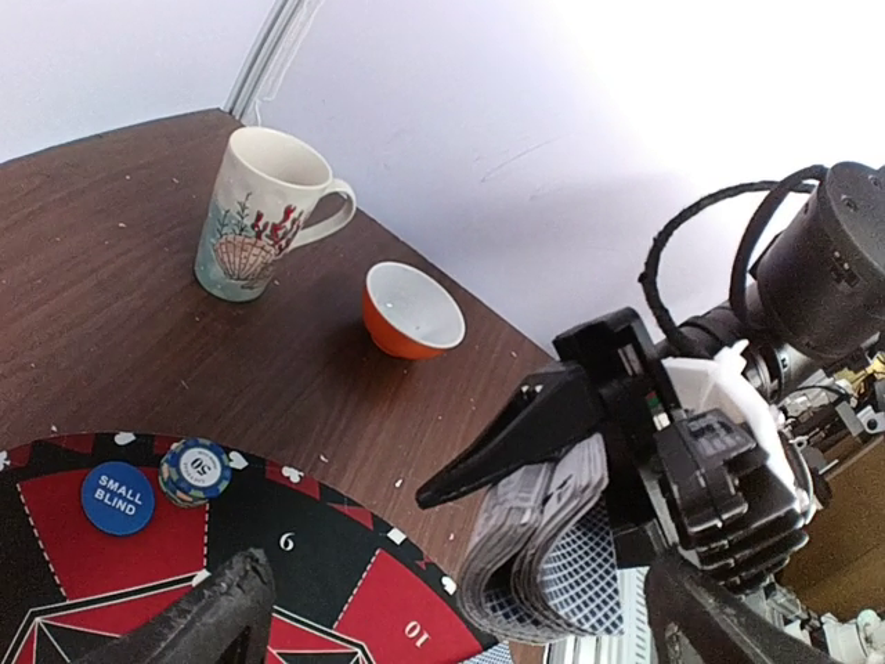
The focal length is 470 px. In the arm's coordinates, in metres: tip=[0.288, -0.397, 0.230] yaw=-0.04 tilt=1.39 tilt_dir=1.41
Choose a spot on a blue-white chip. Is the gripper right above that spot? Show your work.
Blue-white chip: pixel (194, 471)
Spot straight below the gripper: below the image
Error right in the image ~ -0.074 m
Error up in the image ~ 0.102 m
Image right, in the arm's axes = (cos(yaw), sin(yaw)) = (cos(-0.04), sin(-0.04)) = (0.999, -0.040)
Image up, in the arm's axes = (-sin(yaw), cos(yaw)) = (0.040, 0.999)
Move = error right * image right + error up * image up = -0.074 * (0.999, -0.040) + 0.102 * (0.040, 0.999) = (-0.070, 0.105) m
New position = tip + move = (0.288, -0.397) + (-0.070, 0.105) = (0.218, -0.292) m
Distance to move = sqrt((-0.070)**2 + 0.105**2) = 0.126 m
Lined up (within 0.02 m)? 0.126 >= 0.02, so no
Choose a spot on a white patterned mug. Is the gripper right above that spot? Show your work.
White patterned mug: pixel (263, 208)
Spot straight below the gripper: below the image
Error right in the image ~ -0.119 m
Error up in the image ~ 0.276 m
Image right, in the arm's axes = (cos(yaw), sin(yaw)) = (cos(-0.04), sin(-0.04)) = (0.999, -0.040)
Image up, in the arm's axes = (-sin(yaw), cos(yaw)) = (0.040, 0.999)
Move = error right * image right + error up * image up = -0.119 * (0.999, -0.040) + 0.276 * (0.040, 0.999) = (-0.108, 0.280) m
New position = tip + move = (0.288, -0.397) + (-0.108, 0.280) = (0.180, -0.117) m
Distance to move = sqrt((-0.108)**2 + 0.280**2) = 0.300 m
Lined up (within 0.02 m)? 0.300 >= 0.02, so no
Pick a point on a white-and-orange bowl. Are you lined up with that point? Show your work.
White-and-orange bowl: pixel (411, 311)
Spot straight below the gripper: below the image
Error right in the image ~ 0.053 m
Error up in the image ~ 0.384 m
Image right, in the arm's axes = (cos(yaw), sin(yaw)) = (cos(-0.04), sin(-0.04)) = (0.999, -0.040)
Image up, in the arm's axes = (-sin(yaw), cos(yaw)) = (0.040, 0.999)
Move = error right * image right + error up * image up = 0.053 * (0.999, -0.040) + 0.384 * (0.040, 0.999) = (0.068, 0.381) m
New position = tip + move = (0.288, -0.397) + (0.068, 0.381) = (0.356, -0.016) m
Distance to move = sqrt(0.068**2 + 0.381**2) = 0.387 m
Lined up (within 0.02 m)? 0.387 >= 0.02, so no
